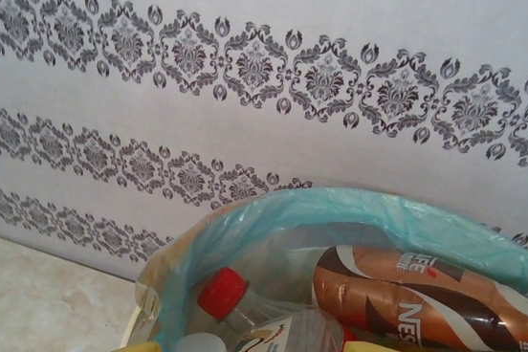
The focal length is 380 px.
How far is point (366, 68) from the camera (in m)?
0.293
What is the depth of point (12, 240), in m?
0.595
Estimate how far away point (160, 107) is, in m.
0.369
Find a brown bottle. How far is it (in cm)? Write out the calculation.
Location: (423, 305)
Edges: (424, 346), (447, 263)
Size in the image = sqrt((447 - 424)^2 + (346 - 263)^2) = 86 px
True size ≈ 5.3 cm
Depth = focal length * true size / size in the image = 380 * 5.3 / 86 = 23.4 cm
